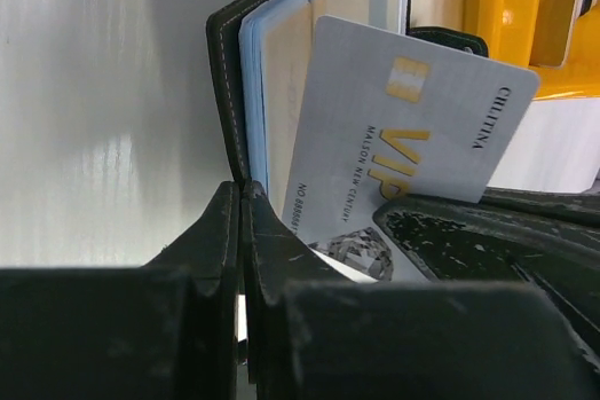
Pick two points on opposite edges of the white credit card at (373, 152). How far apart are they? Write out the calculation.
Actual size ≈ 5.5 cm
Opposite edges: (298, 131), (487, 184)
Apparent size = sqrt((487 - 298)^2 + (184 - 131)^2) = 196 px
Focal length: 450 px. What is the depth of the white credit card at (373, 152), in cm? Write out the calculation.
Depth = focal length * actual size / apparent size = 450 * 5.5 / 196 = 12.6 cm
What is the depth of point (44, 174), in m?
0.148
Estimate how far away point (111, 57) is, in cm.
14.8
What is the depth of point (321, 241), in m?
0.157
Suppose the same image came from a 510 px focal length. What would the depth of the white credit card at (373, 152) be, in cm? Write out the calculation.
Depth = focal length * actual size / apparent size = 510 * 5.5 / 196 = 14.3 cm
